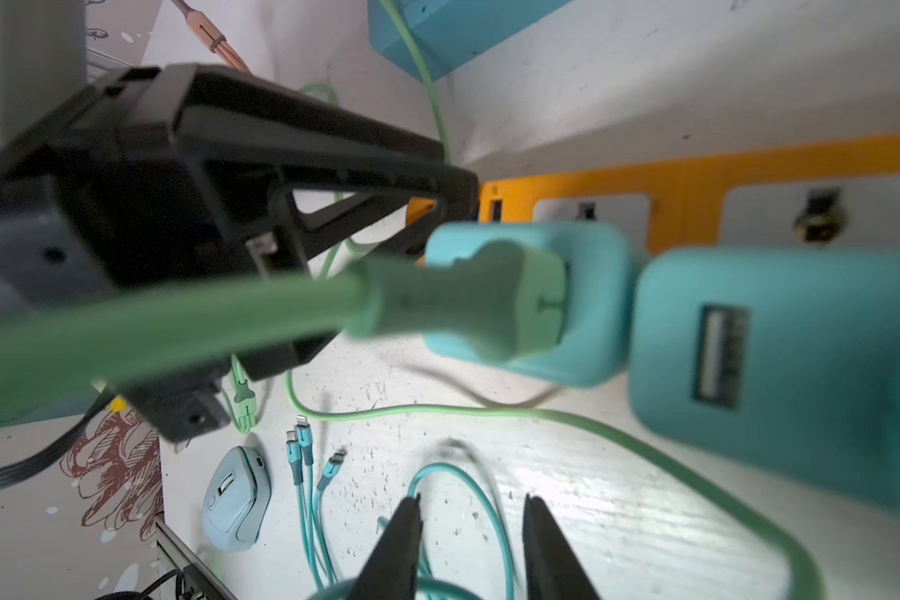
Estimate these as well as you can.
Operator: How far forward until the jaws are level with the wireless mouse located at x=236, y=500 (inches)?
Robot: 5.5 inches.
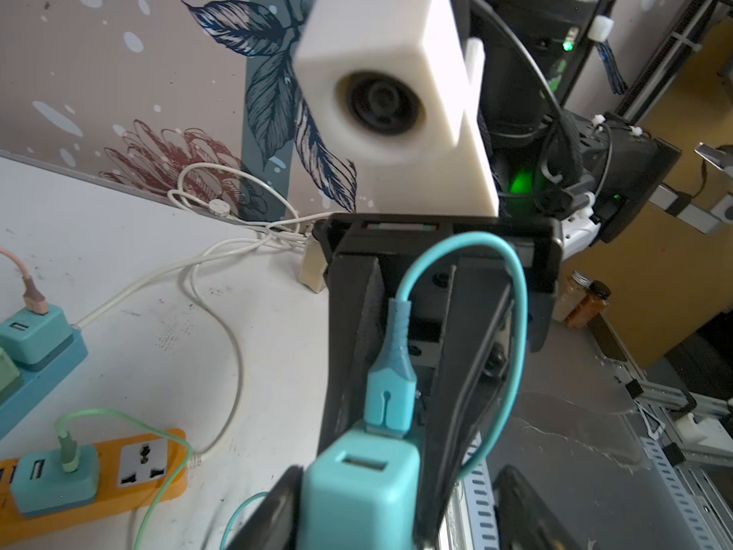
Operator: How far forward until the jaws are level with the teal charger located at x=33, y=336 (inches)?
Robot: 7.0 inches.
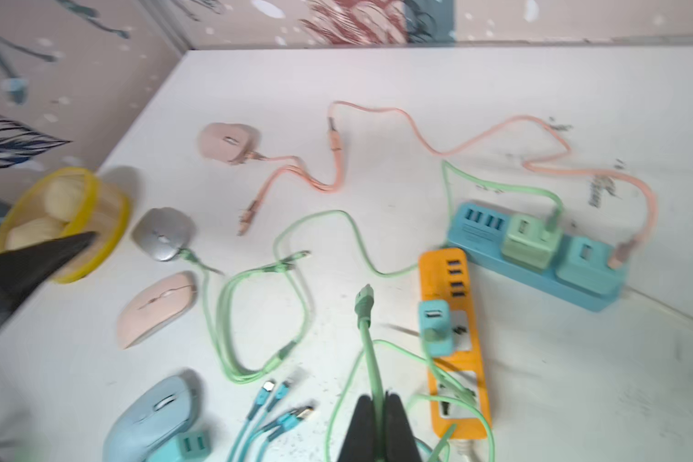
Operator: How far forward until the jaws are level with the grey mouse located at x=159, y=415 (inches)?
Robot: 5.7 inches.
